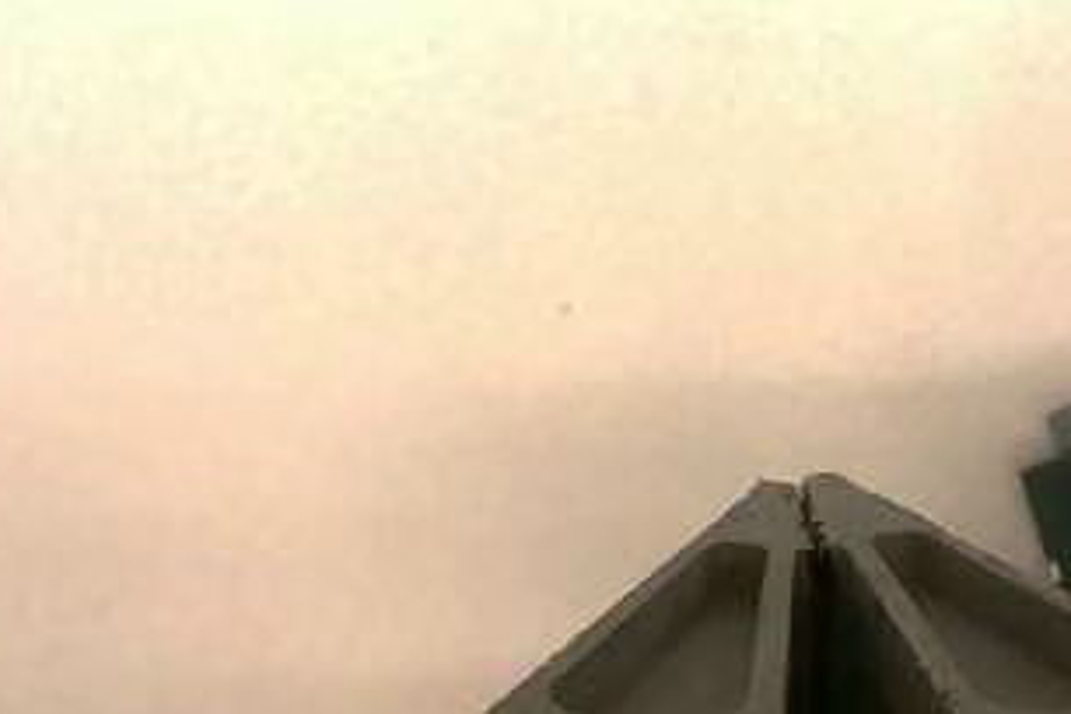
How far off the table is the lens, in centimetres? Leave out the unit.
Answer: 37.5
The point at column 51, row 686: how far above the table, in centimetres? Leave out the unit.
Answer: 0.0
